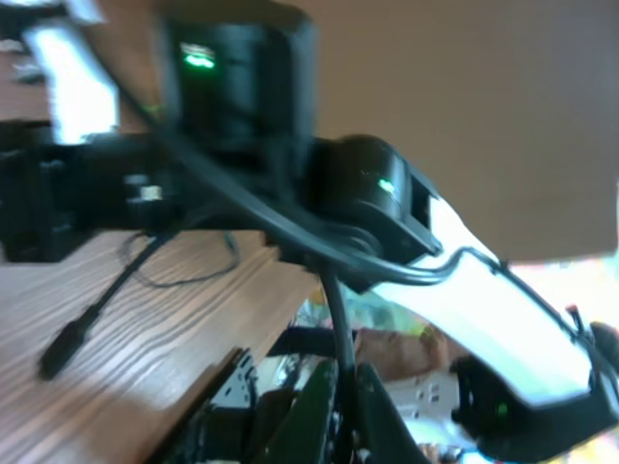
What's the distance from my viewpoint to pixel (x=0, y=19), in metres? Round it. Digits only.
0.21

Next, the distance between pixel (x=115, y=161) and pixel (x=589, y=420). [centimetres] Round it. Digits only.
35

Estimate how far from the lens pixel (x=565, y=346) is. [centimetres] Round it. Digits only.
27

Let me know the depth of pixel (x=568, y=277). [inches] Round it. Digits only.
92

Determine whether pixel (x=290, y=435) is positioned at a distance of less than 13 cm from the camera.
yes

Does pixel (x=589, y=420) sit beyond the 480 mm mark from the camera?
no

